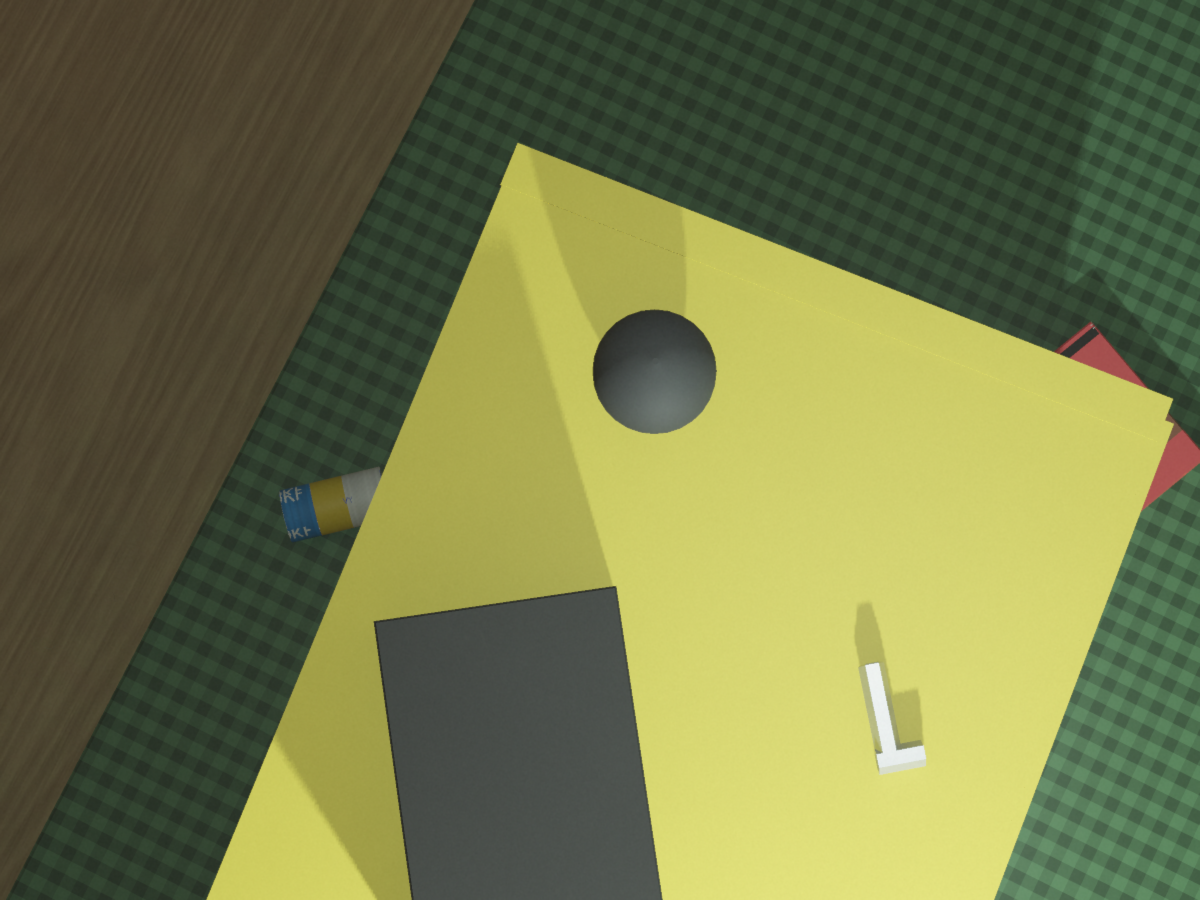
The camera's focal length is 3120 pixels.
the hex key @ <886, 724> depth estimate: 1.10 m.
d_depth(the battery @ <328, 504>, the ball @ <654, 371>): 0.41 m.
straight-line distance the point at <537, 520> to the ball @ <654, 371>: 0.08 m.
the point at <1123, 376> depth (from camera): 1.50 m.
